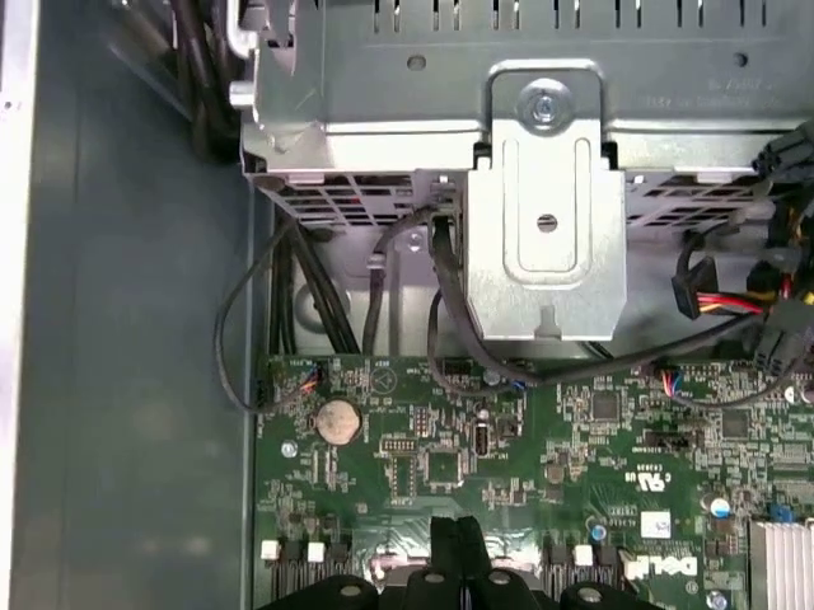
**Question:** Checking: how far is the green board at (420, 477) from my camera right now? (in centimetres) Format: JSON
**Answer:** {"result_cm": 23.2}

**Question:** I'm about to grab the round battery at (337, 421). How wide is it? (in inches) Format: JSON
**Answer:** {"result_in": 0.8}

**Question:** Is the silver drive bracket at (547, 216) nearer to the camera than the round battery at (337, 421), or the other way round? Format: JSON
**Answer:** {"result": "silver drive bracket"}

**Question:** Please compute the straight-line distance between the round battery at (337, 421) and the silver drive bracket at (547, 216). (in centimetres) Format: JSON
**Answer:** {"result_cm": 13.3}

